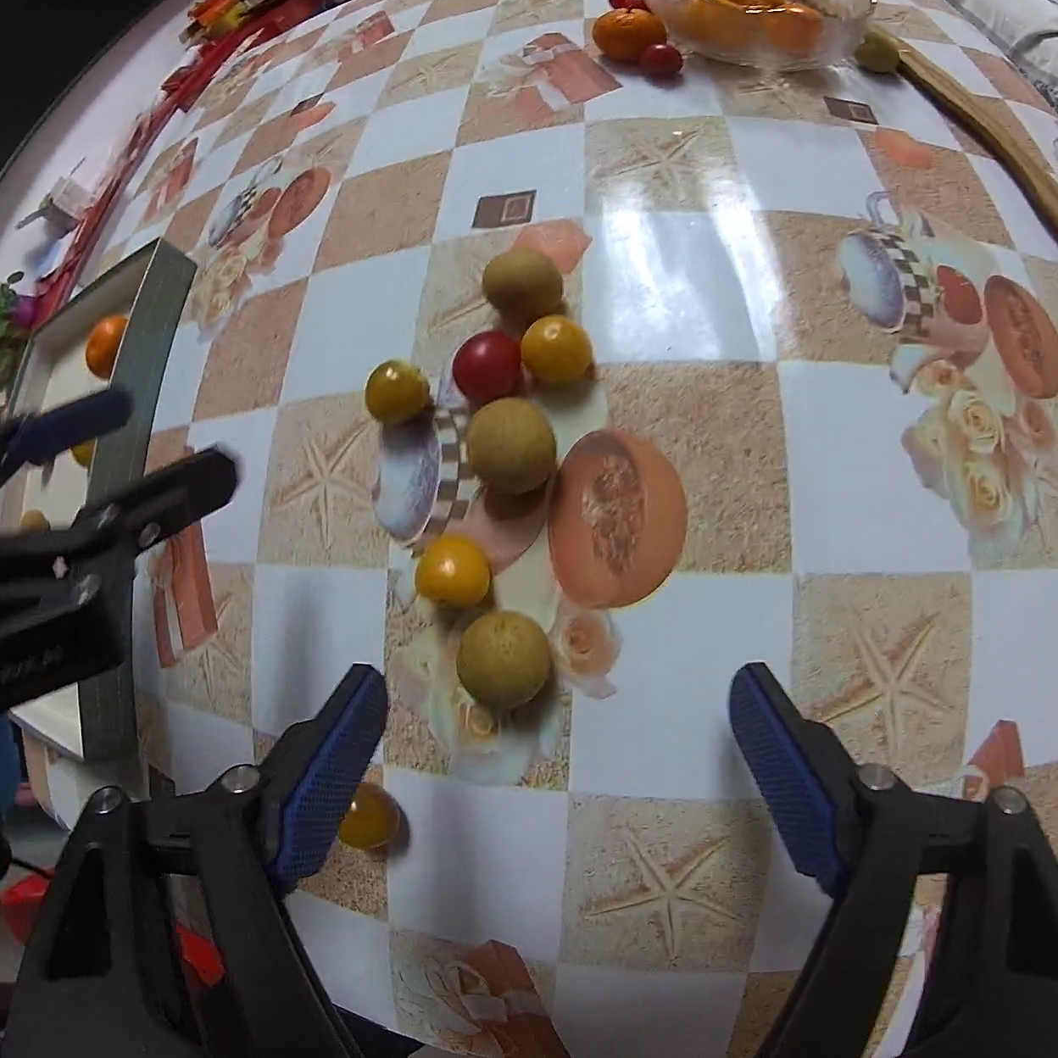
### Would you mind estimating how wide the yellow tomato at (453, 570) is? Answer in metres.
0.021 metres

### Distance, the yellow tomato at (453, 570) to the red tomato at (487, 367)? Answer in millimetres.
61 millimetres

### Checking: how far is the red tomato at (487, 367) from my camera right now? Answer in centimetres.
15.1 centimetres

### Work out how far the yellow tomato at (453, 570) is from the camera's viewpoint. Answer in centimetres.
14.5 centimetres

